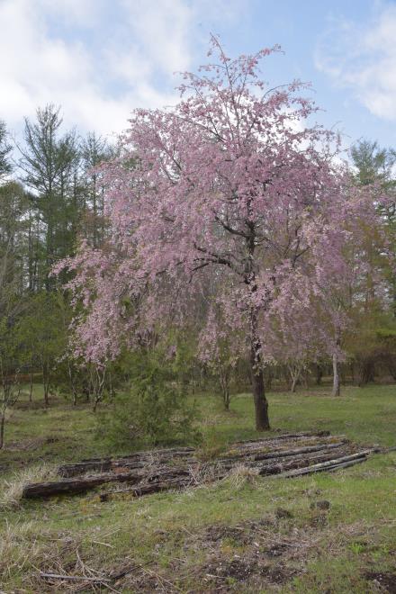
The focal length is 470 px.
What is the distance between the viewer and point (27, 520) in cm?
542

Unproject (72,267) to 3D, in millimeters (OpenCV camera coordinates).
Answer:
(-3248, -757, 12078)

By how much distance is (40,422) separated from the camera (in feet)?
51.9

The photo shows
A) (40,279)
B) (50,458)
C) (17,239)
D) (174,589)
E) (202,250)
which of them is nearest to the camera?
(174,589)

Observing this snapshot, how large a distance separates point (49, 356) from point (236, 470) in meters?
15.4

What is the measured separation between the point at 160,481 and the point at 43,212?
30.1m

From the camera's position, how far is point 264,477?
6863 mm

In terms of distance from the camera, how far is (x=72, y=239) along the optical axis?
3209 centimetres

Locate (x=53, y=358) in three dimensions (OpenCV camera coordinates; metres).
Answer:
(-6.43, 2.74, 20.78)

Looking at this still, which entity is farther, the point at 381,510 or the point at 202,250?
the point at 202,250

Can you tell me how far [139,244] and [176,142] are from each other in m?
2.84

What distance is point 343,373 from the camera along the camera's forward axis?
3291 cm

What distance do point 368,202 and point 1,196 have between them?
1996 cm

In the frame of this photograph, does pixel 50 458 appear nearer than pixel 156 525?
No

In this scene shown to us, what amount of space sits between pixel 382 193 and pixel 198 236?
4.69m

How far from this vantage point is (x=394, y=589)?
10.5ft

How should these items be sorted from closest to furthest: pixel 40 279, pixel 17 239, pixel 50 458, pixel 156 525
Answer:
1. pixel 156 525
2. pixel 50 458
3. pixel 17 239
4. pixel 40 279

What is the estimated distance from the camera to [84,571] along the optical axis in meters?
3.70

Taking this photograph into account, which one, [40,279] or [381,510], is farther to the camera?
[40,279]

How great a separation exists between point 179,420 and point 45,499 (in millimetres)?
4420

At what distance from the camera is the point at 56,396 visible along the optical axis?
2509 centimetres

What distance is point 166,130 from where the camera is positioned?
12.0 metres

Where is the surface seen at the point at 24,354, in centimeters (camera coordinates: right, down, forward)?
(-418, 138, 1126)
